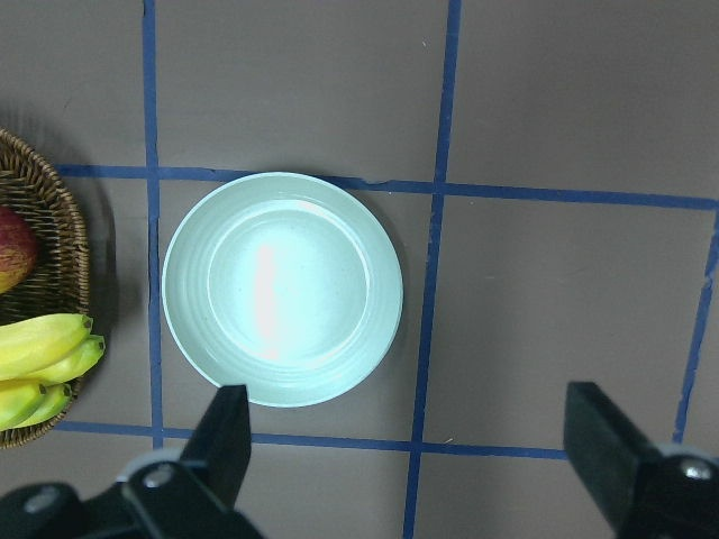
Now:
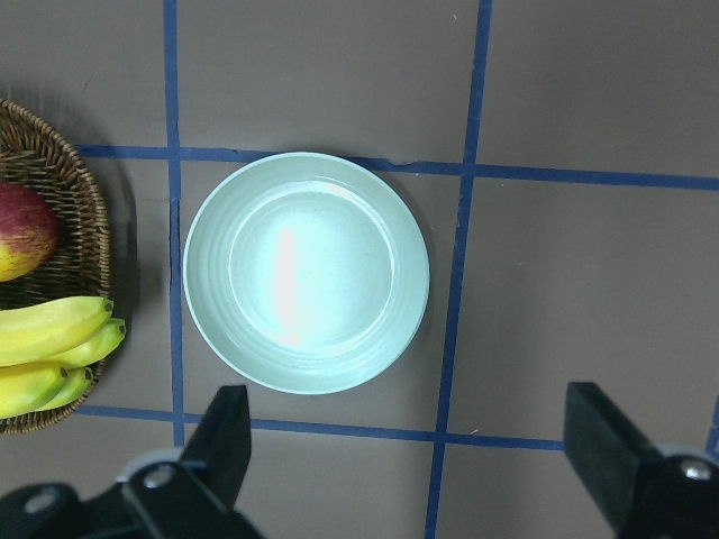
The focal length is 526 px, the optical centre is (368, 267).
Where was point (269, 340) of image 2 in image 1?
[247, 355]
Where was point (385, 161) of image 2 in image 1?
[359, 180]
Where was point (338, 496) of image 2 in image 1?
[317, 507]
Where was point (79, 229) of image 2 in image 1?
[58, 247]
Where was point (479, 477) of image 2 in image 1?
[454, 486]
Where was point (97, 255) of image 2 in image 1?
[76, 273]
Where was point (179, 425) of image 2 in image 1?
[158, 439]
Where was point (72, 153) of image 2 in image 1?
[51, 173]
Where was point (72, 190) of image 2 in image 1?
[51, 209]
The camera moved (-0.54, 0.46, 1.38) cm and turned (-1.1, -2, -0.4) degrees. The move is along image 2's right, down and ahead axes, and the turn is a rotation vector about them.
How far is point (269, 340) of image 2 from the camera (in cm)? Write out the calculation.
Match in image 1: (247, 355)
Lens distortion: small
Corrected for the turn = (247, 355) rotated by (1.1, 2, 0.4) degrees = (266, 343)
Shift in x = 266 - 269 = -3 px, too small to triangulate
Estimated depth ≈ 44.8 cm
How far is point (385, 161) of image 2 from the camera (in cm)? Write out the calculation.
Match in image 1: (359, 180)
Lens distortion: small
Corrected for the turn = (359, 180) rotated by (1.1, 2, 0.4) degrees = (378, 170)
Shift in y = 170 - 161 = 9 px, too small to triangulate
Estimated depth ≈ 42.0 cm
